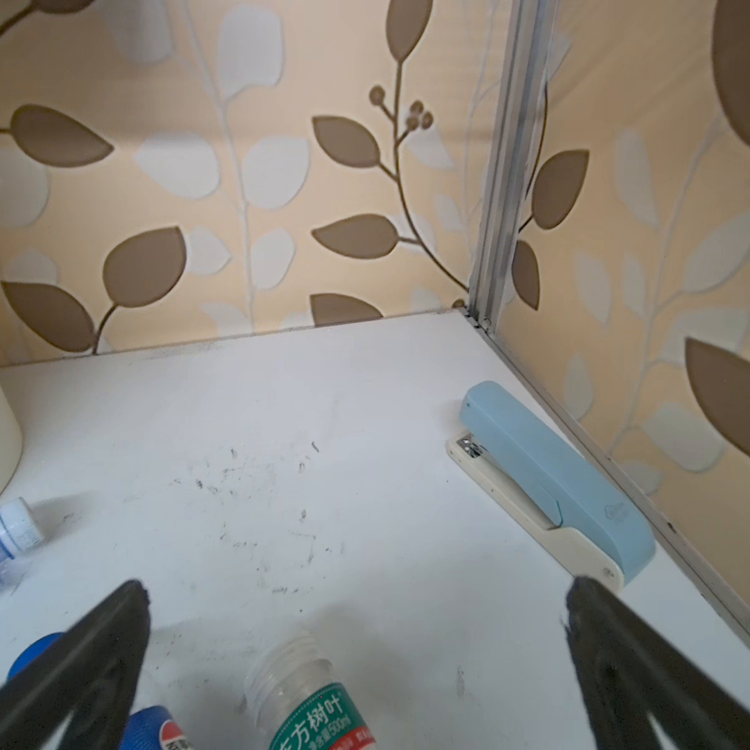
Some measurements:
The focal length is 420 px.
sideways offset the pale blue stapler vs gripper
13.0 centimetres right
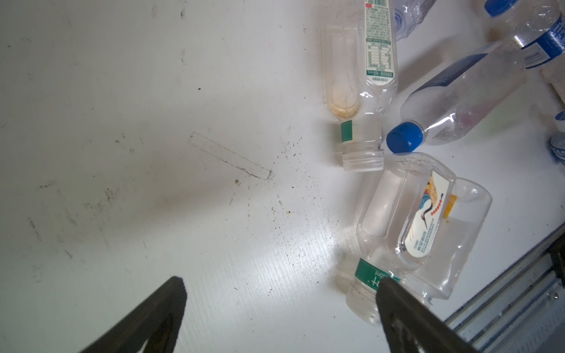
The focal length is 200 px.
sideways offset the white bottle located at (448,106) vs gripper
16.7 centimetres right
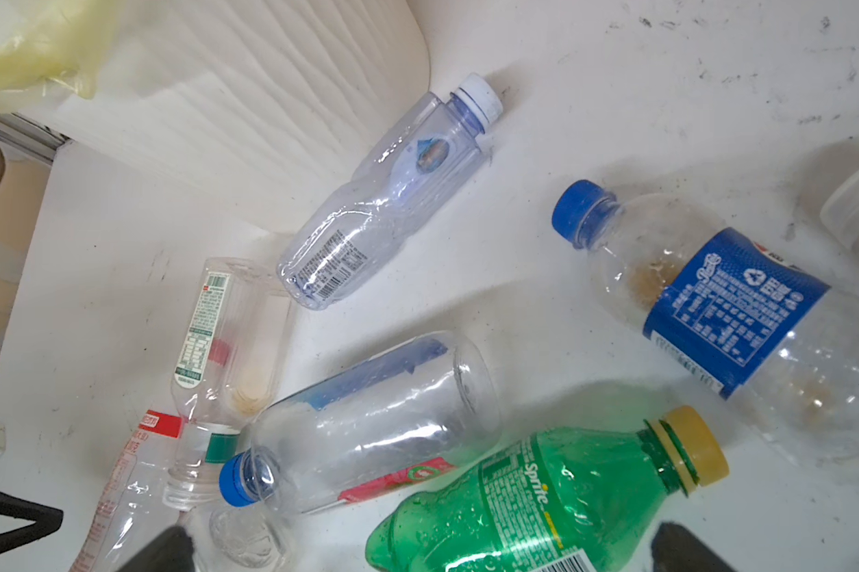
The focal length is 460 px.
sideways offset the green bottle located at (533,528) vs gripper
4.6 centimetres right
